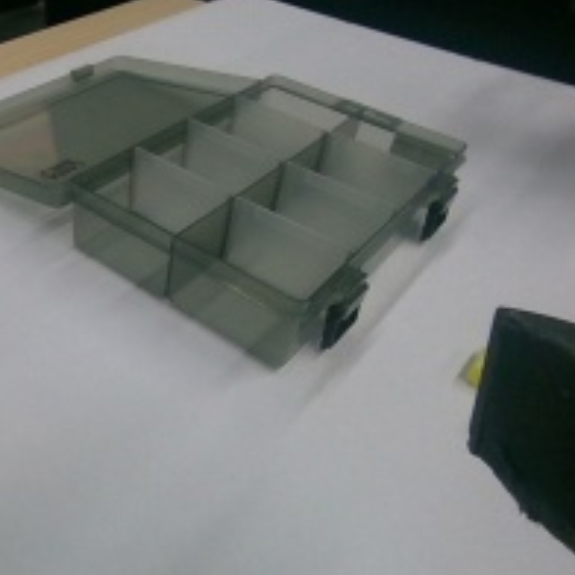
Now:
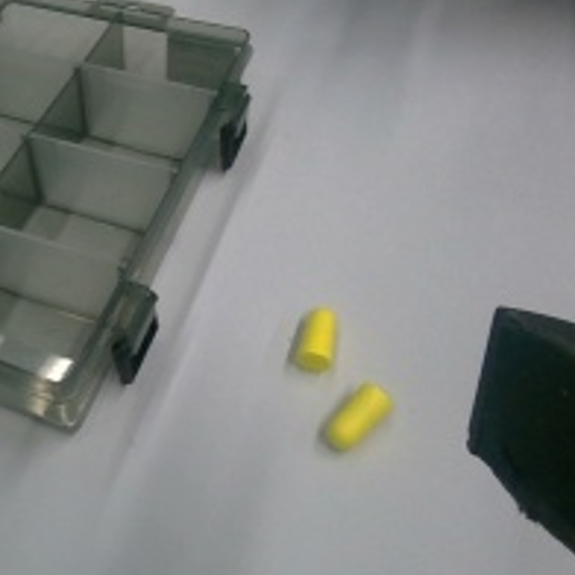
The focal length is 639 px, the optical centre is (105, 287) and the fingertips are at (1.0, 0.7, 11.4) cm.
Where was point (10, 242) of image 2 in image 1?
[262, 220]
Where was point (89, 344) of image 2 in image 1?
[318, 293]
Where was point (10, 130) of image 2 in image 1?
[272, 155]
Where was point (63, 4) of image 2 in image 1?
[316, 97]
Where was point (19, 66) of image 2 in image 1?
[278, 122]
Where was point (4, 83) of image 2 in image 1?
[259, 135]
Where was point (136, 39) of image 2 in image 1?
[368, 133]
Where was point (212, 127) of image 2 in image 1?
[424, 199]
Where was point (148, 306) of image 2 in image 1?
[359, 291]
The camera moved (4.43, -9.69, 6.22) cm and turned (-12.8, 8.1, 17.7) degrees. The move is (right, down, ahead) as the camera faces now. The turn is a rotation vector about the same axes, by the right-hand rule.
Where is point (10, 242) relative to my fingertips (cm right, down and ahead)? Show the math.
In image 1: (262, 220)
Lens distortion: small
Corrected for the turn = (262, 220) rotated by (12.8, -8.1, -17.7) degrees = (125, 42)
Disparity in y = 42 - 242 = -200 px
Pixels from centre = 42 - 287 = -245 px
Depth = (focal length * move down - pixels from centre * move ahead) / disparity = (639 * (-9.69) - (-245) * 6.22) / (-200) = (-6191.91 - (-1523.9)) / (-200) = -4668.01 / (-200) = 23.3 cm
Right of the camera = (x - centre x) * depth / focal length = (10 - 105) * 23.3 / 639 = -3.5 cm
Down from the camera = (y - centre y) * depth / focal length = (242 - 287) * 23.3 / 639 = -1.6 cm
From the fingertips = (right, down, depth) - fingertips = (-3.5, -1.6, 23.3) - (1.0, 0.7, 11.4) = (-4.5, -2.3, 11.9) cm
Between the fingers? no
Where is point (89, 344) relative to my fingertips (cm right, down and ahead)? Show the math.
In image 1: (318, 293)
Lens distortion: small
Corrected for the turn = (318, 293) rotated by (12.8, -8.1, -17.7) degrees = (198, 101)
Disparity in y = 101 - 344 = -243 px
Pixels from centre = 101 - 287 = -186 px
Depth = (focal length * move down - pixels from centre * move ahead) / disparity = (639 * (-9.69) - (-186) * 6.22) / (-243) = (-6191.91 - (-1156.92)) / (-243) = -5034.99 / (-243) = 20.7 cm
Right of the camera = (x - centre x) * depth / focal length = (89 - 105) * 20.7 / 639 = -0.5 cm
Down from the camera = (y - centre y) * depth / focal length = (344 - 287) * 20.7 / 639 = 1.8 cm
From the fingertips = (right, down, depth) - fingertips = (-0.5, 1.8, 20.7) - (1.0, 0.7, 11.4) = (-1.5, 1.1, 9.3) cm
Between the fingers? no
